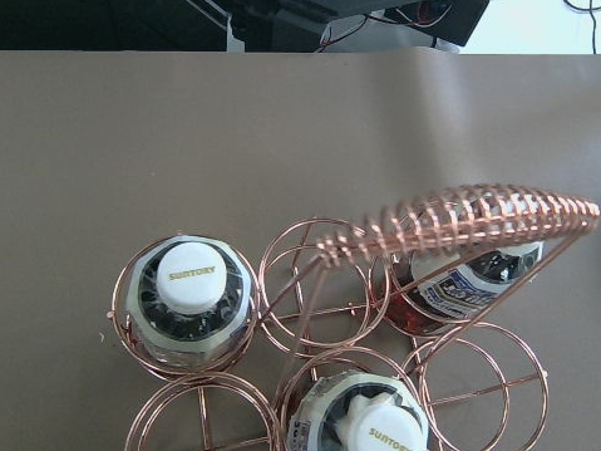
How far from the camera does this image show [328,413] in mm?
289

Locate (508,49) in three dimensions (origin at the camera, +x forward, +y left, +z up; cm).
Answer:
(75.2, -27.5, 23.2)

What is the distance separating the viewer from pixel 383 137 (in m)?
0.554

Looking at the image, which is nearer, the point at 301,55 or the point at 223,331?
the point at 223,331

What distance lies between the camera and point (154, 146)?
0.519 meters

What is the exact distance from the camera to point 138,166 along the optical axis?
51.0 centimetres

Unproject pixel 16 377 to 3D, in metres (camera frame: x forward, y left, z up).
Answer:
(0.440, 0.206, -0.111)

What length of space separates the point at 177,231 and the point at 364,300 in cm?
16.7

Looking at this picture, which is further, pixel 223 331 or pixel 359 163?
pixel 359 163

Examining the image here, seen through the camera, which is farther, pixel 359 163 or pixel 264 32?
pixel 264 32

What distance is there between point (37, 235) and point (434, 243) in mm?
397

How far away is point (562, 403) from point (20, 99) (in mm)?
532

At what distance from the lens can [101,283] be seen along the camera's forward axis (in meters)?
0.472

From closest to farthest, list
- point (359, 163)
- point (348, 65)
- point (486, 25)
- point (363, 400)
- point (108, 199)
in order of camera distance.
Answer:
1. point (363, 400)
2. point (108, 199)
3. point (359, 163)
4. point (348, 65)
5. point (486, 25)

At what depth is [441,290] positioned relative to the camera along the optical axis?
36.8 centimetres

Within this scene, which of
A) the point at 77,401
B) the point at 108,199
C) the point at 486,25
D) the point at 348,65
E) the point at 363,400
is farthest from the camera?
the point at 486,25

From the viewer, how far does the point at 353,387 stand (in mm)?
296

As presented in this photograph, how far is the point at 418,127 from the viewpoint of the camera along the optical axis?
0.563 metres

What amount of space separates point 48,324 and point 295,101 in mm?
286

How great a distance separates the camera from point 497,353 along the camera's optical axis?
0.494 metres

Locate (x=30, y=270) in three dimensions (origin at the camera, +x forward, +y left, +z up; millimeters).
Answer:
(468, 209, -35)

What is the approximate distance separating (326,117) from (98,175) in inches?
8.26

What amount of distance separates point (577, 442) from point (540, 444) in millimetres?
34
